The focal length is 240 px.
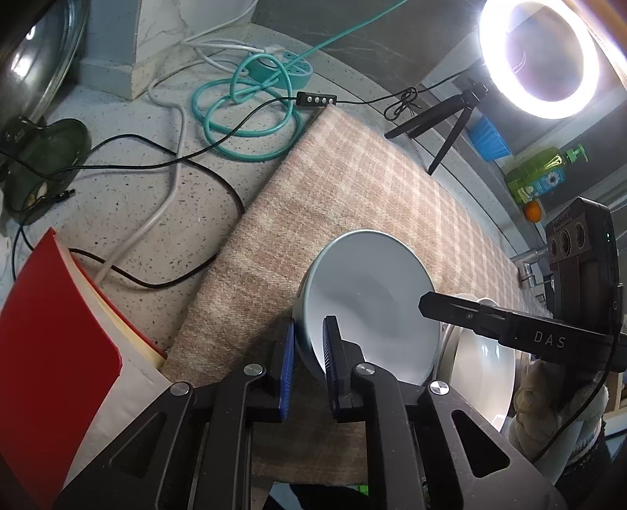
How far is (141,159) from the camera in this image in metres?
0.182

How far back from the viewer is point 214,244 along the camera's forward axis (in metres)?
0.193

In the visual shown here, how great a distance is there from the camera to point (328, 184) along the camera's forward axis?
0.227m

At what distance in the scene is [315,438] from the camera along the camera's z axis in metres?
0.149

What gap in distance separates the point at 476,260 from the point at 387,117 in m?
0.322

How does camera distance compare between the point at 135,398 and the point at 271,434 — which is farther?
the point at 271,434

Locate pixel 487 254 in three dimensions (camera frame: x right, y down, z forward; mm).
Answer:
(330, -11, 359)

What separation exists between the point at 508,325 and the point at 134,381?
0.220 m

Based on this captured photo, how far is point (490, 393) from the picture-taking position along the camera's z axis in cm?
20.5

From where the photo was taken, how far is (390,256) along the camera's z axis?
165mm

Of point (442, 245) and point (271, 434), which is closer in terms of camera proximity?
point (271, 434)

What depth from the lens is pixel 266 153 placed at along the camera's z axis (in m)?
0.250

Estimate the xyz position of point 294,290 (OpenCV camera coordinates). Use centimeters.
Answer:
(-1.1, 2.3, 18.0)

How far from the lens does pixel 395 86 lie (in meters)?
0.362

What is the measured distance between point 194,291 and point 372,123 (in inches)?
15.76

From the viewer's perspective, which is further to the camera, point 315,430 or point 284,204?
point 284,204

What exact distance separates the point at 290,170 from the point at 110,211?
6.74 inches

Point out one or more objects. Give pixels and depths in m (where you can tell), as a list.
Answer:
- white deep plate [482,365]: 0.212 m
- pale blue bowl [372,297]: 0.174 m
- red book [51,353]
- ring light [540,54]
